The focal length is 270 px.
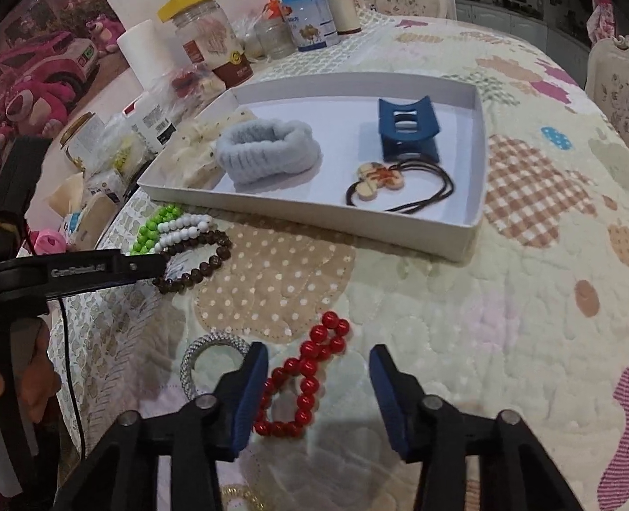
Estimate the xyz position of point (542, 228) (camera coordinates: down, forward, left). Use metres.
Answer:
(-0.024, 0.142, -0.162)

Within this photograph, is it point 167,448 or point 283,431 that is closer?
point 167,448

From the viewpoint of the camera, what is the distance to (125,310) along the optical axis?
0.21m

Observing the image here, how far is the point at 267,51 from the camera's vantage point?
19.89 inches

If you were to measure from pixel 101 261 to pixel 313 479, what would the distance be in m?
0.16

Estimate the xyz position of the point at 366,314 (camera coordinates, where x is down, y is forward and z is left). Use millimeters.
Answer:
(33, 148, -29)

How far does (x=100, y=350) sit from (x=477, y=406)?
30.6 cm

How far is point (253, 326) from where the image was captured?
0.16m

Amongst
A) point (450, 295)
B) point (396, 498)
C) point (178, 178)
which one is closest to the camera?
point (396, 498)

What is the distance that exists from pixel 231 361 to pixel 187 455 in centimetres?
10.9

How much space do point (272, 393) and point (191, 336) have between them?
0.249 feet

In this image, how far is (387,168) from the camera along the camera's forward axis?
0.662ft

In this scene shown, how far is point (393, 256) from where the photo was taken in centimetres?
16.4

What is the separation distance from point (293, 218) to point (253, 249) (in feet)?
0.13

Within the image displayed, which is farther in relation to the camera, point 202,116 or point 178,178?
point 202,116

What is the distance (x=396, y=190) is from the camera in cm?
18.7

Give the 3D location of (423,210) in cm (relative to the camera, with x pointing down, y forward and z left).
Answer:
(-3.2, 17.3, -7.4)

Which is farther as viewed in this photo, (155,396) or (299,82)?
(299,82)

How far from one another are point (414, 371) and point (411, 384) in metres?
0.05

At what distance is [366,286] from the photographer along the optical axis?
15.8cm

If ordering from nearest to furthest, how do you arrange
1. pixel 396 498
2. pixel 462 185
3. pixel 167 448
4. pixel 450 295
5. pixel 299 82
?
1. pixel 167 448
2. pixel 396 498
3. pixel 450 295
4. pixel 462 185
5. pixel 299 82

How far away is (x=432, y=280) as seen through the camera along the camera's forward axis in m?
0.15

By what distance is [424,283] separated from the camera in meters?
0.15
